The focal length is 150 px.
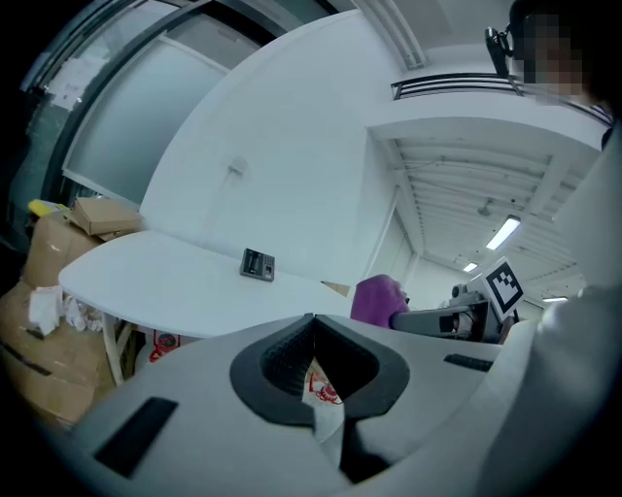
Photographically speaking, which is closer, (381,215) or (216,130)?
(216,130)

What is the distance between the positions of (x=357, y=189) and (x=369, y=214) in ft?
1.47

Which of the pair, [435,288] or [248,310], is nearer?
[248,310]

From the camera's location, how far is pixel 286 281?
0.80m

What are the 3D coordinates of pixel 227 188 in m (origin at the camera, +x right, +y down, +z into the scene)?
(-0.464, -0.328, 0.712)

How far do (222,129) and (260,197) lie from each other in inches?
17.68

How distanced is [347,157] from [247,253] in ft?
4.01

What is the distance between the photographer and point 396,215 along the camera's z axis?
2.87m

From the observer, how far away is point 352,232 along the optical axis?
1605 millimetres

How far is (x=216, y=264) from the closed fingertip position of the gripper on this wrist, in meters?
0.63

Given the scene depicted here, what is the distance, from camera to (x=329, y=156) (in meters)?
1.09

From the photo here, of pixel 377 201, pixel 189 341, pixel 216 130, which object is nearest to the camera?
pixel 189 341

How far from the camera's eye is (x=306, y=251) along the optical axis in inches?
48.29

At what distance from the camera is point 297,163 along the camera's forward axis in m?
0.94

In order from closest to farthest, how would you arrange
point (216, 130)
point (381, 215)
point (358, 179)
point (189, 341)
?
1. point (189, 341)
2. point (216, 130)
3. point (358, 179)
4. point (381, 215)

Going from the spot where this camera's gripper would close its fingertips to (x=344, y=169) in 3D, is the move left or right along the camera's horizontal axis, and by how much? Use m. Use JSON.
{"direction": "right", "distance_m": 0.291}

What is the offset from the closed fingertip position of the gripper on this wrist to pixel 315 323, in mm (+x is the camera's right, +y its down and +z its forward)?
(-6, 1, -12)

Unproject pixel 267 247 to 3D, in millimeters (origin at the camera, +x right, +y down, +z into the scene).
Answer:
(-303, -7, 977)

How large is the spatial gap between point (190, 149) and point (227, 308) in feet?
2.53

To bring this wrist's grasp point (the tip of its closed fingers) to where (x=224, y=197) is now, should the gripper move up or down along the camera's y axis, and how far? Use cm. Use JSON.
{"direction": "up", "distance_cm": 33.3}

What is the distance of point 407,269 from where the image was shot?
5.09m

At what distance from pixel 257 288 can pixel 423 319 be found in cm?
53.5

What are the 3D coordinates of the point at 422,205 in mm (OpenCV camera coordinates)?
(2347, -915, 2632)

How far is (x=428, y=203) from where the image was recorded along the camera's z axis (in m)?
2.46

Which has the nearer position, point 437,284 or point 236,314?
point 236,314

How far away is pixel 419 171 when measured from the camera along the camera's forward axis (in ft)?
6.01

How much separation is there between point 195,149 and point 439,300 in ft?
21.63
